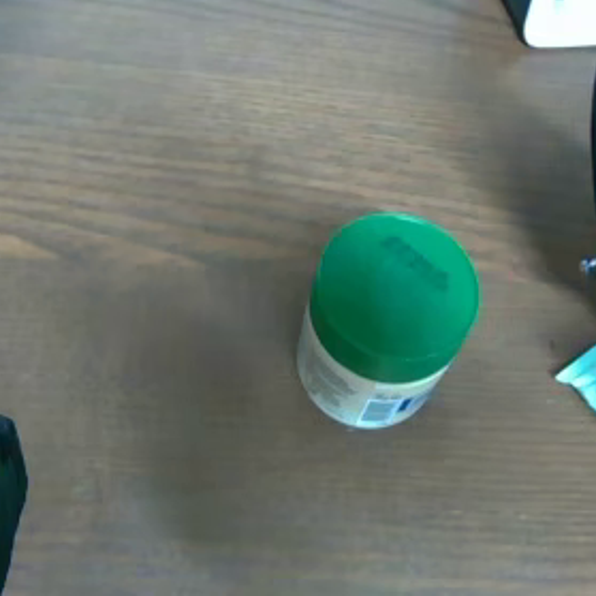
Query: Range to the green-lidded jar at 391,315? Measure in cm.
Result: approx. 26.5 cm
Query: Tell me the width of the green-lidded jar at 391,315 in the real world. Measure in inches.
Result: approx. 2.4 in
